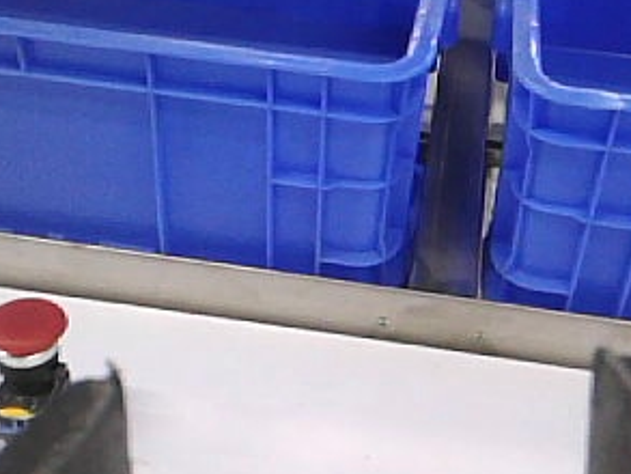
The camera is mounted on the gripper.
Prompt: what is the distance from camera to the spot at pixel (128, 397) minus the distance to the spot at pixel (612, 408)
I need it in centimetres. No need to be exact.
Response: 47

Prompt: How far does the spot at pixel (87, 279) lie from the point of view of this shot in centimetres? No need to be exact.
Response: 64

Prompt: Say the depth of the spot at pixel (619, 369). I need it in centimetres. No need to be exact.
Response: 11

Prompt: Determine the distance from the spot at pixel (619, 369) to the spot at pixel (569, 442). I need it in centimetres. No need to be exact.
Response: 48

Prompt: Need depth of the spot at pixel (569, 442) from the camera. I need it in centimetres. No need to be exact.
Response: 56

